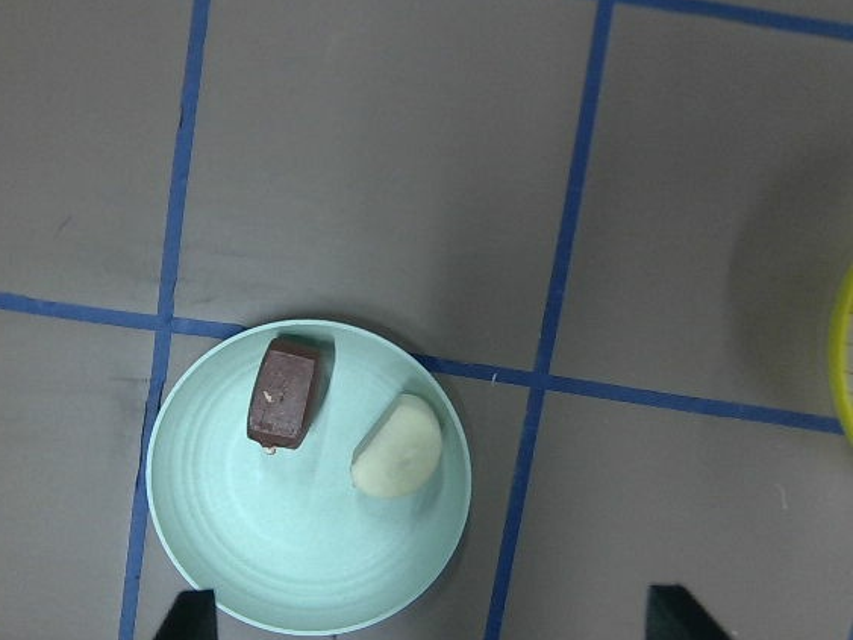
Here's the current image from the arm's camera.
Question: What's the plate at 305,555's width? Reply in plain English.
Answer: My estimate is 19.8 centimeters.

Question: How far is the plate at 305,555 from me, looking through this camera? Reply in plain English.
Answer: Looks like 45.6 centimeters.

